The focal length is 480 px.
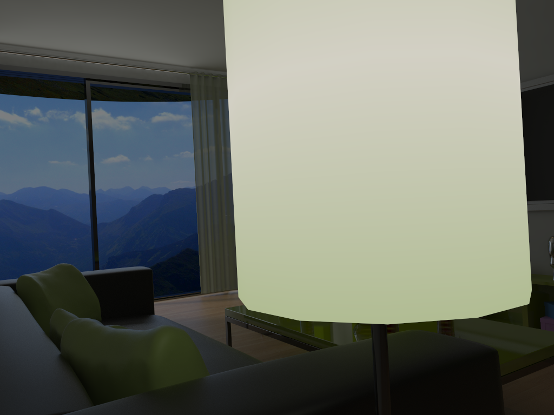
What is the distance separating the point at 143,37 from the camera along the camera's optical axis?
14.8ft

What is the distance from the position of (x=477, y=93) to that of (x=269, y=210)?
0.19 m

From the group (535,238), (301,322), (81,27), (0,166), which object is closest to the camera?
(301,322)

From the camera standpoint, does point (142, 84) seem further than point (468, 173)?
Yes

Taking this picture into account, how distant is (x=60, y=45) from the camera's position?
4.61 meters

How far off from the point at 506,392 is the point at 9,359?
218cm

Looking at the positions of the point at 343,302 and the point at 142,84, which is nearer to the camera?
the point at 343,302

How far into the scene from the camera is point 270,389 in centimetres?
81

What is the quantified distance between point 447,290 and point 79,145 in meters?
11.5

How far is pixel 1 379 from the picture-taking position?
96 centimetres

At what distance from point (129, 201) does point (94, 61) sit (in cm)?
659

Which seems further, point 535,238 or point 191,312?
point 191,312

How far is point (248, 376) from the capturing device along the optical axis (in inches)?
34.7

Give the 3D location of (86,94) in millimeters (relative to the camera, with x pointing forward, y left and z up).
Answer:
(5051, 2002, 1188)

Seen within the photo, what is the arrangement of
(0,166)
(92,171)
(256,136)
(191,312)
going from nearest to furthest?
1. (256,136)
2. (191,312)
3. (92,171)
4. (0,166)

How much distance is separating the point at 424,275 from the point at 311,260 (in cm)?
8

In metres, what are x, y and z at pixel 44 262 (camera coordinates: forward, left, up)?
(10.36, 5.02, -1.19)

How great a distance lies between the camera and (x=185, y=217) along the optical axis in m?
11.5

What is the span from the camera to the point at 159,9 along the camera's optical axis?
3938 mm

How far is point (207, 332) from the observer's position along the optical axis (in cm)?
381

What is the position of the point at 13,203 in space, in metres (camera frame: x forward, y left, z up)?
(10.06, 5.53, 0.07)

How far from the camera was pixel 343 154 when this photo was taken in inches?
14.2

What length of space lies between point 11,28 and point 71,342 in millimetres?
3987
